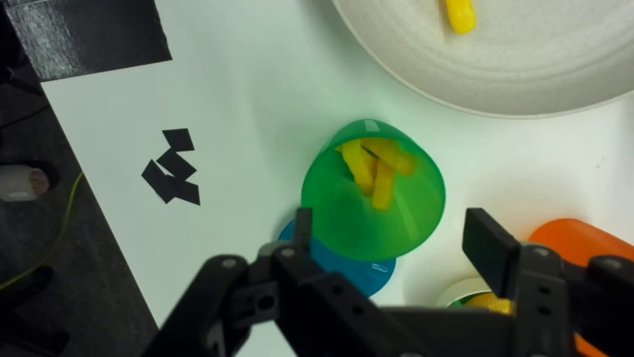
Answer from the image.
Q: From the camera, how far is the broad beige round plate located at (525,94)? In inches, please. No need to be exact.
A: 9 inches
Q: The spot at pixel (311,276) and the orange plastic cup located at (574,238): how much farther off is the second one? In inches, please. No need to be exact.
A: 6 inches
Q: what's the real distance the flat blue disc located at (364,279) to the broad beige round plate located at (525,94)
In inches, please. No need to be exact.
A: 7 inches
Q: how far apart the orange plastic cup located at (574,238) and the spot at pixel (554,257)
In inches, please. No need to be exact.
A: 7 inches
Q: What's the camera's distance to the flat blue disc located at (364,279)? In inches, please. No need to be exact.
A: 12 inches
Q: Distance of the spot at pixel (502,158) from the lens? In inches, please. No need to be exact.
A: 10 inches
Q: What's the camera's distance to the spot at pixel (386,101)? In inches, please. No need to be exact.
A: 10 inches
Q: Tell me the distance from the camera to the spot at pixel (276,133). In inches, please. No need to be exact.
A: 11 inches
